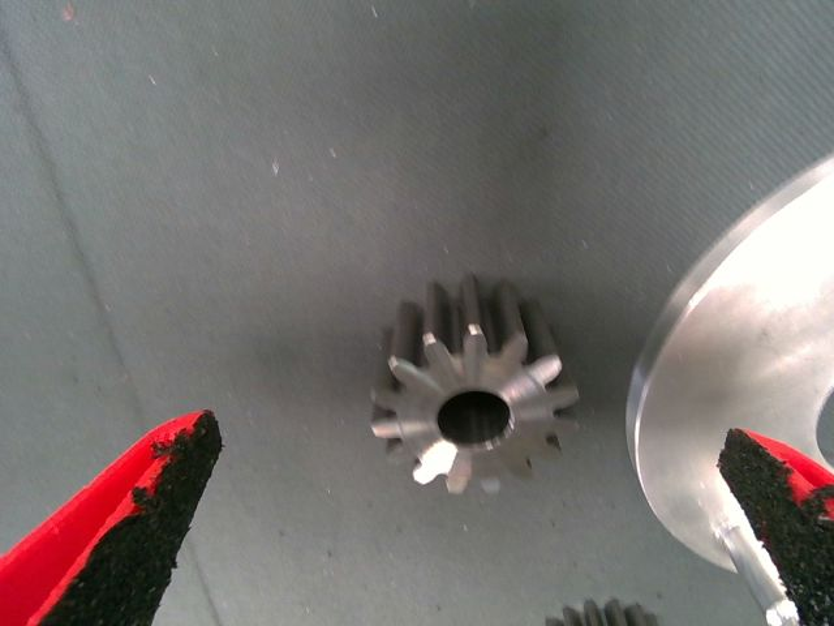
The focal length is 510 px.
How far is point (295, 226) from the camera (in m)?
0.108
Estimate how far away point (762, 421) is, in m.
0.124
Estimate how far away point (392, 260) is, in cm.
11.2
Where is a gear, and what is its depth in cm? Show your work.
Position in the image: (471, 390)
Endpoints: (373, 427), (554, 347)
Span in pixels = sqrt((554 - 373)**2 + (427 - 347)**2) = 198 px
Actual span ~ 4.2 cm
Depth = focal length * actual span / span in pixels = 510 * 4.2 / 198 = 10.8 cm
